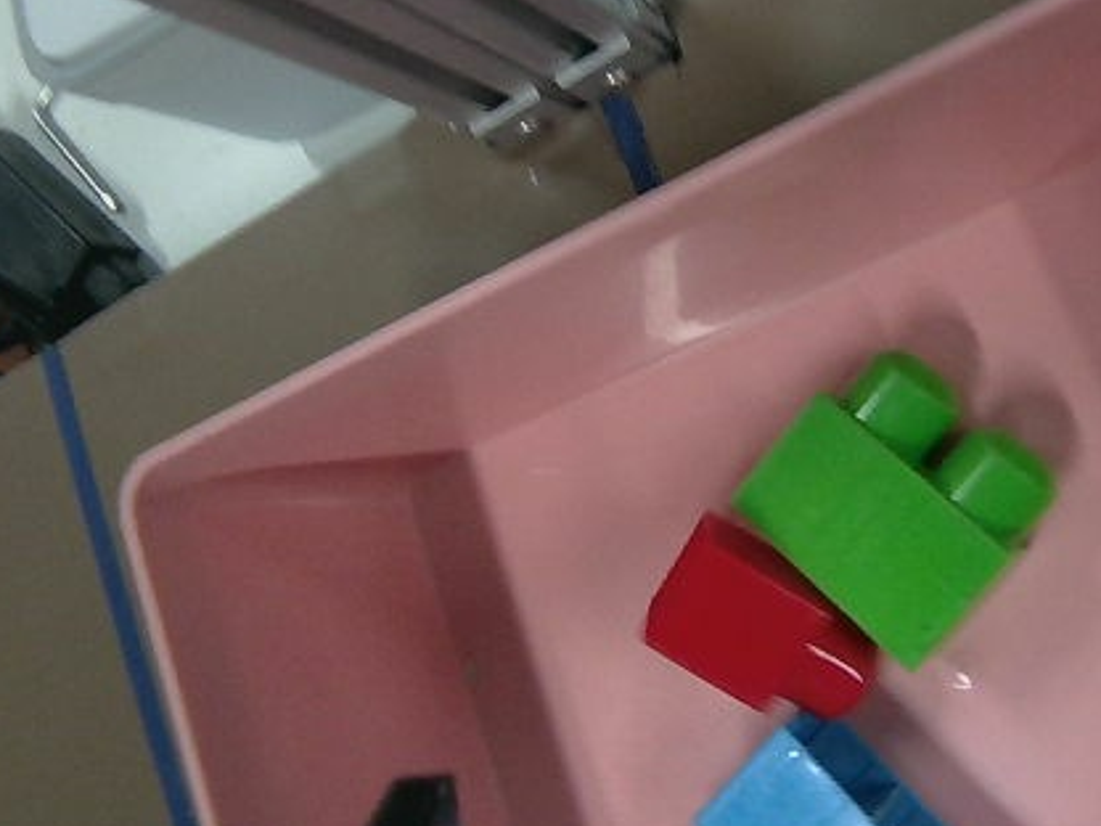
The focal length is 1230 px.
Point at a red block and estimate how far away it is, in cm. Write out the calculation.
Position in the image: (739, 618)
Endpoints: (671, 573), (867, 690)
Apparent size = √((867 − 671)² + (690 − 573)²) = 228 px
Real size ≈ 5.8 cm
Depth = focal length × real size ÷ apparent size = 1230 × 5.8 ÷ 228 = 31.3 cm
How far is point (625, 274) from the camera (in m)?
0.284
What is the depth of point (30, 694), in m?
0.449
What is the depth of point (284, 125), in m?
0.486
